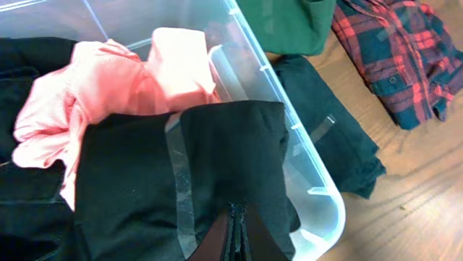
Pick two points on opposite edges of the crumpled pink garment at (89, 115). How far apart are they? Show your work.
Physical span ≈ 18.4 cm
Edges: (21, 167), (202, 32)
Span in the image = √((202 - 21)² + (167 - 32)²) = 226 px
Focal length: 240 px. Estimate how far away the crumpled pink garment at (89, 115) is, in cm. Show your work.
Depth = focal length × physical span / span in the image = 240 × 18.4 / 226 = 19.5 cm
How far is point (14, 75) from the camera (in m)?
0.19
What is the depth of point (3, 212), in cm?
18.2
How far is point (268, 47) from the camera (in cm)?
30.8
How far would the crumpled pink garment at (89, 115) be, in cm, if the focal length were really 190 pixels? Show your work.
Depth = focal length × physical span / span in the image = 190 × 18.4 / 226 = 15.5 cm
